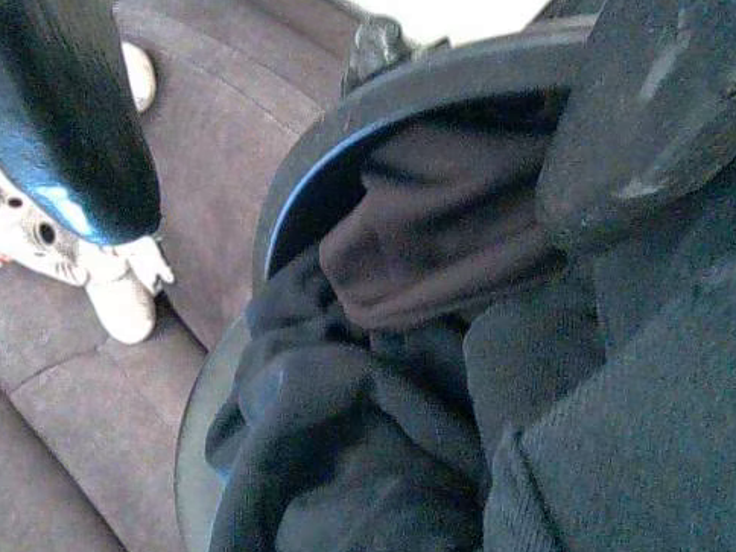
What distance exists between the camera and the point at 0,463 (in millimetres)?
800

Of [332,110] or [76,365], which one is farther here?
[76,365]

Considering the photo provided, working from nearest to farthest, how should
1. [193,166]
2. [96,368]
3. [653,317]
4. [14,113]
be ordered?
[14,113] < [653,317] < [193,166] < [96,368]

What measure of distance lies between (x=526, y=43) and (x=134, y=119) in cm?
6.8

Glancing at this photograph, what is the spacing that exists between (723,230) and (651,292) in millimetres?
14

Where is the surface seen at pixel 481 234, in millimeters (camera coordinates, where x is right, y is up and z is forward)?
(26, 10, 140)

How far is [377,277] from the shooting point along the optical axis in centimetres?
15.9

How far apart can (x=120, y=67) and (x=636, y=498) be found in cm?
8.1

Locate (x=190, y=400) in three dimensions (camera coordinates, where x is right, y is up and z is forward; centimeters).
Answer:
(-11.2, -7.9, 37.3)

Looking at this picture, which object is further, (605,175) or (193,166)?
(193,166)

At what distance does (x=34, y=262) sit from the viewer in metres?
0.76

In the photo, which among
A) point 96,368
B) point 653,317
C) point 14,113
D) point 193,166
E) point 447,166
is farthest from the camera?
point 96,368

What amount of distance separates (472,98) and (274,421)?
86 mm

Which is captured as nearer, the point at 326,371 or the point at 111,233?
the point at 111,233

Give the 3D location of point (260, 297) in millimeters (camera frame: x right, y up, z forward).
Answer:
(-38, -7, 210)

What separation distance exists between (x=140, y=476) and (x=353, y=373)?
29.99 inches

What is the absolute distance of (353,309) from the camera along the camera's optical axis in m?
0.17

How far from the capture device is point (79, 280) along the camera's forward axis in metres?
0.81

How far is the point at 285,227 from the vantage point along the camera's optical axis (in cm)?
19.5

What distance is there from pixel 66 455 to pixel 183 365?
0.665 feet

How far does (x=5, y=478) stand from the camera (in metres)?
0.79

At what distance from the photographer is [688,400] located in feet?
0.23

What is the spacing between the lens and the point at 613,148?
0.08 m
